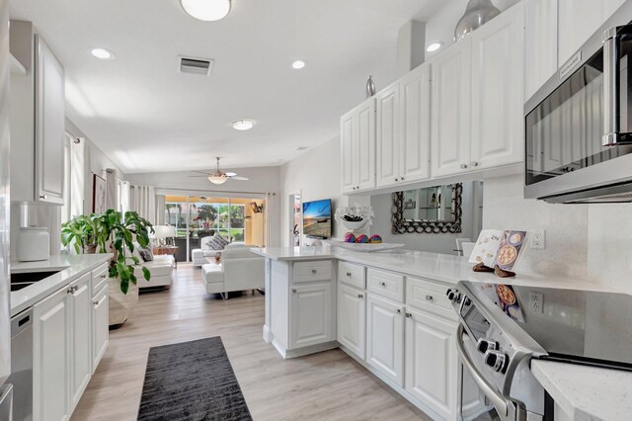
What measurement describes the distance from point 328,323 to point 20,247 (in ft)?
7.90

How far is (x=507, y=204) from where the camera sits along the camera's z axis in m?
1.95

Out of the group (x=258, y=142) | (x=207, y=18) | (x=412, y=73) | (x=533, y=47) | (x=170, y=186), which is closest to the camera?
(x=533, y=47)

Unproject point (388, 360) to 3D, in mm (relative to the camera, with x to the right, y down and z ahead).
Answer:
(501, 1032, 2088)

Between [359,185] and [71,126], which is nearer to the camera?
[359,185]

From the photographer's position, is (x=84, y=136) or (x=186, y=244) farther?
(x=186, y=244)

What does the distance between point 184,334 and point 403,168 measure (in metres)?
2.80

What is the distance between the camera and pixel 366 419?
1.88 m

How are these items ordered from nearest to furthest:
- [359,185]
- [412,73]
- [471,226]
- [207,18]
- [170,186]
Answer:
1. [207,18]
2. [412,73]
3. [359,185]
4. [471,226]
5. [170,186]

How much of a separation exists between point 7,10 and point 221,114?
3148 mm

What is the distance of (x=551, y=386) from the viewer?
1.99 ft

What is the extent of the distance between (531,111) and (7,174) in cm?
184

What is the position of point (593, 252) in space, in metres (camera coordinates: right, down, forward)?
(1.34, 0.20, 1.46)

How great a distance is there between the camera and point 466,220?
444 cm

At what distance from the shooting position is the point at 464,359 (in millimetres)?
1072

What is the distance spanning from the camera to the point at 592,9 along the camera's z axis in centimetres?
130

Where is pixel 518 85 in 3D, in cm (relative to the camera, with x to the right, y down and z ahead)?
(107, -66, 160)

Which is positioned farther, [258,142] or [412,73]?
[258,142]

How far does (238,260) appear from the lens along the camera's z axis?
4711mm

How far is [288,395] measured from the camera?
2.12 m

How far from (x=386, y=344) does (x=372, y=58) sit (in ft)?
8.03

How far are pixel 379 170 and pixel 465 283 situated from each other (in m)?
1.51

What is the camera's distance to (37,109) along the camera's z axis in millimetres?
2006
